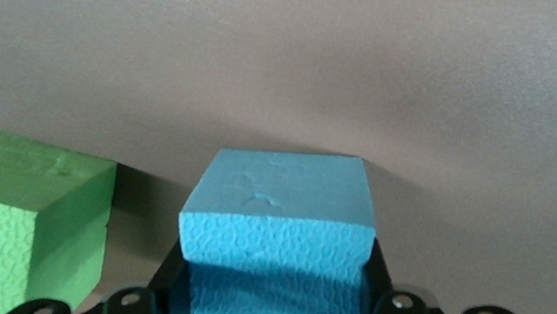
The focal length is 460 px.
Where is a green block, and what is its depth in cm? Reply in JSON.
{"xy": [19, 205], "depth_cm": 14.0}
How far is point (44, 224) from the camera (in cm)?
14.4
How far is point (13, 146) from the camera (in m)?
0.183
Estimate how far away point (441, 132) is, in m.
0.187
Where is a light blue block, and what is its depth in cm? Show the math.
Position in the image: (277, 232)
Edges: (190, 264), (363, 264)
Size in pixels = 363 - 190 = 173 px
True size ≈ 5.1 cm
Depth = focal length × true size / size in pixels = 460 × 5.1 / 173 = 13.6 cm
